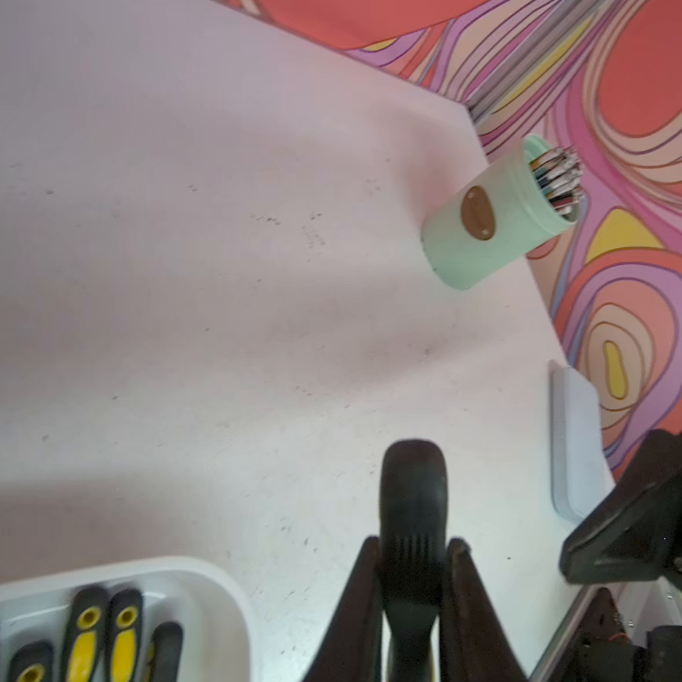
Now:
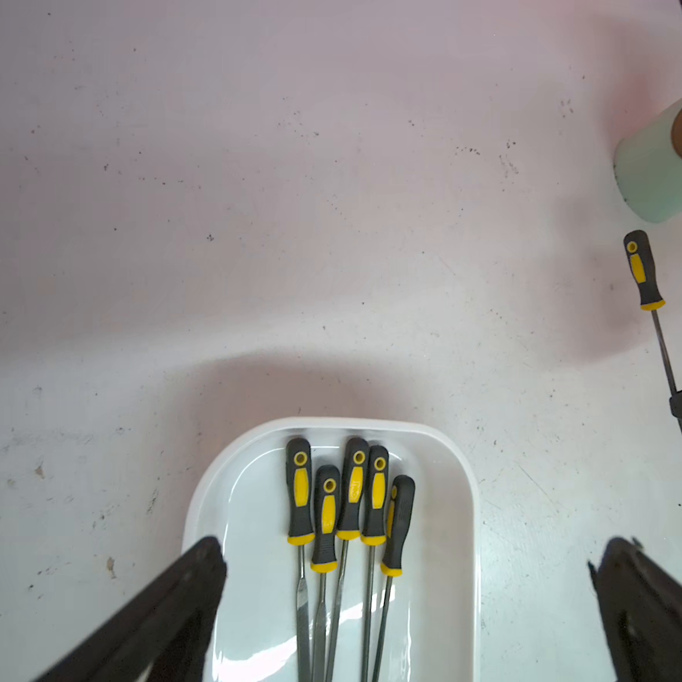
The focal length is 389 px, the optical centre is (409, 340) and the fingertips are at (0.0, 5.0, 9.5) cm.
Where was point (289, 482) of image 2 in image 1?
out of view
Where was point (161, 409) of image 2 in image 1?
out of view
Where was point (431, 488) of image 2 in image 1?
[209, 629]
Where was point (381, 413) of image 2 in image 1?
[138, 538]
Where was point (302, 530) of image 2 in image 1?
out of view
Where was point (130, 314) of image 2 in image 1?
out of view
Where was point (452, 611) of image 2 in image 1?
out of view
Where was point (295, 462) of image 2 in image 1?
out of view
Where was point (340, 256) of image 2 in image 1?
[79, 341]
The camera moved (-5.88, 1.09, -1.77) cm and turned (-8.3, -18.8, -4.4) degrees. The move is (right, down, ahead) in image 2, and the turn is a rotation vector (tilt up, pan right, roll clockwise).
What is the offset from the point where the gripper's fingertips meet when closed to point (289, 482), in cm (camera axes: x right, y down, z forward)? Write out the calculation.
In image 1: out of view, so can't triangulate
Estimated depth ≈ 24.9 cm
Right of the camera ≈ -7.7 cm
Down from the camera ≈ 8.5 cm
Offset = (right, down, depth) - fingertips = (-7.7, 8.5, 24.9) - (0.0, 5.0, 9.5) = (-7.7, 3.5, 15.4) cm
Between the fingers? no
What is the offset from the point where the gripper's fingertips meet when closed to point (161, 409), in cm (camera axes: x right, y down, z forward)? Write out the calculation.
In image 1: out of view, so can't triangulate
Estimated depth ≈ 24.1 cm
Right of the camera ≈ -15.5 cm
Down from the camera ≈ 4.0 cm
Offset = (right, down, depth) - fingertips = (-15.5, 4.0, 24.1) - (0.0, 5.0, 9.5) = (-15.5, -1.0, 14.6) cm
Between the fingers? no
